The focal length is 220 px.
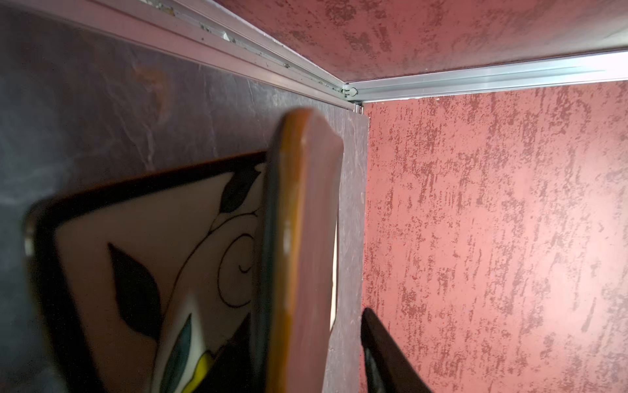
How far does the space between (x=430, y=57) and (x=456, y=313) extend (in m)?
0.468

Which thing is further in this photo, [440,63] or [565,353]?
[565,353]

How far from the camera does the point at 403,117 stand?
438 millimetres

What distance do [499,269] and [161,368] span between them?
53.6 cm

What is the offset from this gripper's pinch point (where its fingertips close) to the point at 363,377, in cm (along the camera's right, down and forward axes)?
(14.6, 42.8, 52.6)

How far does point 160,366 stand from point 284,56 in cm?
27.0

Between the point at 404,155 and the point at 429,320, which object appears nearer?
the point at 404,155

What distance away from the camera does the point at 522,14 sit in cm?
18.8

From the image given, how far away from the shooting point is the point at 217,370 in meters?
0.064

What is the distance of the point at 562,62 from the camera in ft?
1.010

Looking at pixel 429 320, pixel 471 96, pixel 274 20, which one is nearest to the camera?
pixel 274 20

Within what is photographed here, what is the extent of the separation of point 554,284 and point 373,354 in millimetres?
518

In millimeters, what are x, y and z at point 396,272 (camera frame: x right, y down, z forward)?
(196, 167, 510)

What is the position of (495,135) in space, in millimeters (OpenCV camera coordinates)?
(319, -96, 382)

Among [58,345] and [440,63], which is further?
[440,63]

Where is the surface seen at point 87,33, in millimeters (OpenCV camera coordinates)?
(-70, -47, 69)

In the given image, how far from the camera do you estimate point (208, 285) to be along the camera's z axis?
10.8cm

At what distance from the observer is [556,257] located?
379 mm

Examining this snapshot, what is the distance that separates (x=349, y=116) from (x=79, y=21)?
285 millimetres

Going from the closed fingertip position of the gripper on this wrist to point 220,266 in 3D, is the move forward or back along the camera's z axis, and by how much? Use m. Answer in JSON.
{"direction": "forward", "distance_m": 0.020}

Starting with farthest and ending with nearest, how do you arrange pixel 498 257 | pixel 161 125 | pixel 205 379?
pixel 498 257
pixel 161 125
pixel 205 379

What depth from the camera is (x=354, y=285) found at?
44.6 cm

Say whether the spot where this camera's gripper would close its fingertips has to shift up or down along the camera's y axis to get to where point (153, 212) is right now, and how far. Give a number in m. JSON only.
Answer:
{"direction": "up", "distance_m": 0.045}

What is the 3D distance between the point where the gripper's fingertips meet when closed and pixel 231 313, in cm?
5.5

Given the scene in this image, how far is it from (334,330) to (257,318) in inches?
12.60

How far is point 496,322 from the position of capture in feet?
1.439

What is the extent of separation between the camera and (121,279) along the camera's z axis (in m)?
0.075
